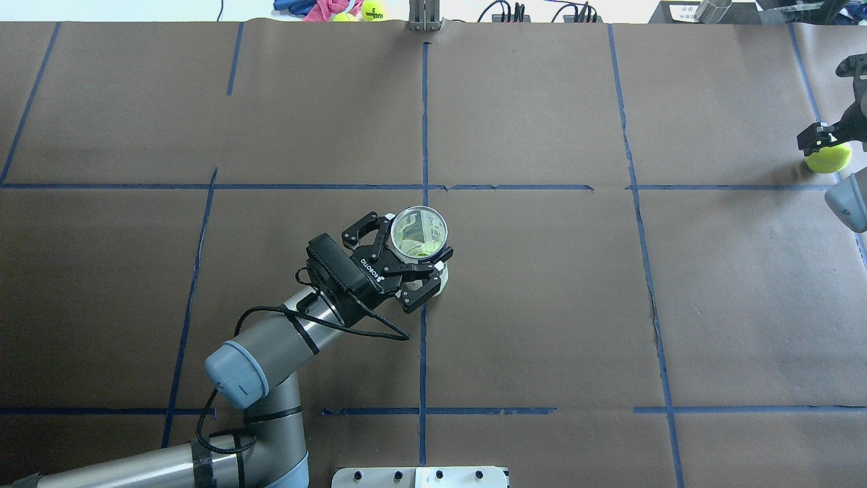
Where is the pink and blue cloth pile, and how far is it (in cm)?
(311, 10), 116.2 cm
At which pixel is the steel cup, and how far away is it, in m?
(708, 11), 1.078 m
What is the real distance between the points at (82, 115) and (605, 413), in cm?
112.1
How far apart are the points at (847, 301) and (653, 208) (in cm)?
35.9
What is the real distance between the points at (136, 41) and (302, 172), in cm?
50.5
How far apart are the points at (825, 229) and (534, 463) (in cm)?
68.9
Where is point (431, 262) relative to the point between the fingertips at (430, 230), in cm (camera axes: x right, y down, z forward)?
0.2, 4.4, -3.8
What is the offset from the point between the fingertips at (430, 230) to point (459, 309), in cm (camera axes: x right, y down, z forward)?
4.9, 13.3, 15.3
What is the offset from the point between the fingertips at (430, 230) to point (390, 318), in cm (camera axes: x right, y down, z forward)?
-7.0, 14.7, 14.9
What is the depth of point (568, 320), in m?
0.815
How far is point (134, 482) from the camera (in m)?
0.533
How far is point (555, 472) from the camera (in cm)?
72.9
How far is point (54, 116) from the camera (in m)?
0.941
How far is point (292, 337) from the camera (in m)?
0.546
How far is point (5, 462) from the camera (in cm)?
71.7
